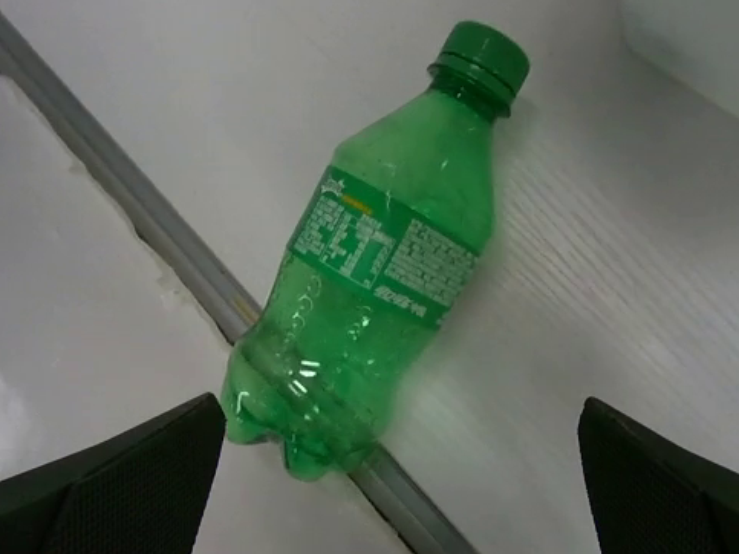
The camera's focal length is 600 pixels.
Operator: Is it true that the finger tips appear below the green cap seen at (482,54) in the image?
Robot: Yes.
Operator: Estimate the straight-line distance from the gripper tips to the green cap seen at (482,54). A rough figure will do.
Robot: 12 cm.
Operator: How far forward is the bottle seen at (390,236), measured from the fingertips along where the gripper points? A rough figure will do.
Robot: 6 cm.
